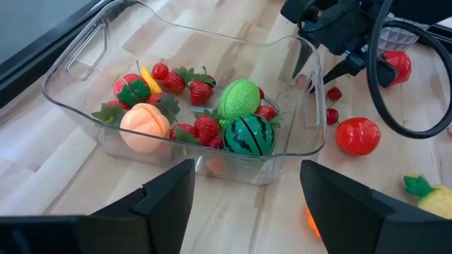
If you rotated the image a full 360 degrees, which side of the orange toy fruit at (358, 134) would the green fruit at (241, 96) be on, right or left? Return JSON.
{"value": "left"}

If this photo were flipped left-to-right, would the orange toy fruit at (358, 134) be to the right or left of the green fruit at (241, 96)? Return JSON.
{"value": "left"}

